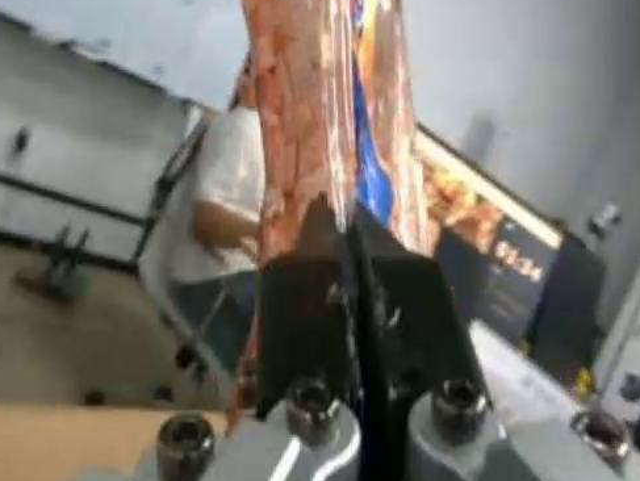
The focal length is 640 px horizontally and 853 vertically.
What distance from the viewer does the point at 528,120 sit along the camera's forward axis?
5182mm

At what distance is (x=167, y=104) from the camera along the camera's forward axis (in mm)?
3372

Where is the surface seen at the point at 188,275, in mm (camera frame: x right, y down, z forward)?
(-441, 85, 2123)

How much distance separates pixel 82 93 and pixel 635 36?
4.920 meters

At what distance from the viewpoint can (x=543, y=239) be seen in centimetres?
168.0

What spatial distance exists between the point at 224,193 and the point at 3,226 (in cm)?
147.0

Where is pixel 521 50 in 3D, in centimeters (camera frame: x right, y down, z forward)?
(148.0, -105.8, 481.6)

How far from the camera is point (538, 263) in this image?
1.685 m

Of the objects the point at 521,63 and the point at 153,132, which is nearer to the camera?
the point at 153,132

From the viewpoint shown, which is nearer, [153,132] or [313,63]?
[313,63]

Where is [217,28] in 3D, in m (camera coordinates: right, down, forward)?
(-0.534, -0.828, 3.295)

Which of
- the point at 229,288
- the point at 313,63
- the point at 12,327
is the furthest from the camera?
the point at 12,327

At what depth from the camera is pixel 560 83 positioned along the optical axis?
5.302m

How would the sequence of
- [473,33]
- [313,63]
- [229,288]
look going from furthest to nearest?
[473,33]
[229,288]
[313,63]

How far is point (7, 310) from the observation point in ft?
8.621

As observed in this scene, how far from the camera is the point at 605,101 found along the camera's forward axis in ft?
19.413

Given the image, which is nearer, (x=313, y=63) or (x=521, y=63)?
(x=313, y=63)

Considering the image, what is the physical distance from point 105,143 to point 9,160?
0.481 m

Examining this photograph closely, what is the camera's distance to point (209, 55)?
3311 millimetres

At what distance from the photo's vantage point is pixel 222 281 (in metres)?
2.055

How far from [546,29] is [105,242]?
346.6 cm

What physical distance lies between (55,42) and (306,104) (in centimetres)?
291.1

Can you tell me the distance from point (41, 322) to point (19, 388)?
464mm
